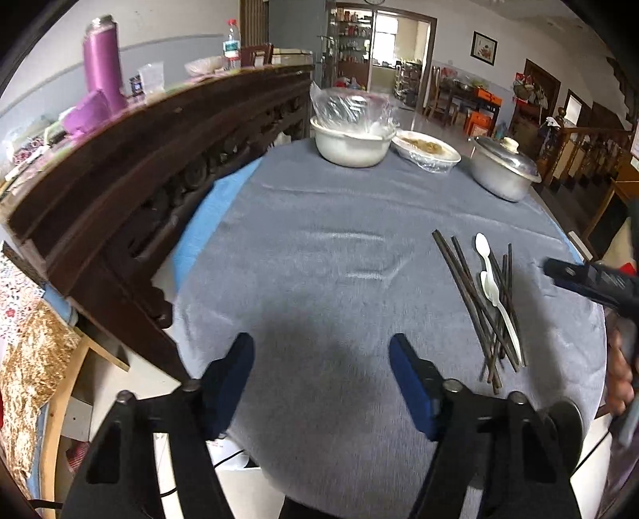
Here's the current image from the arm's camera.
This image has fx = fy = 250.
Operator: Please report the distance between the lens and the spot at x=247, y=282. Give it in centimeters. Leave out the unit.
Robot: 28.1
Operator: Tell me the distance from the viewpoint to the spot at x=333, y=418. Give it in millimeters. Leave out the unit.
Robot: 192
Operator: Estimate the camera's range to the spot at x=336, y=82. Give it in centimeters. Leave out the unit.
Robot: 298.5
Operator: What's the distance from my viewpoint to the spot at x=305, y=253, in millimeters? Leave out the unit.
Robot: 314
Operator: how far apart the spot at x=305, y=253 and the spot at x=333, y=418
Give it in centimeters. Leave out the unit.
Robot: 20.0
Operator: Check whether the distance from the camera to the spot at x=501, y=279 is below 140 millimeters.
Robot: No.
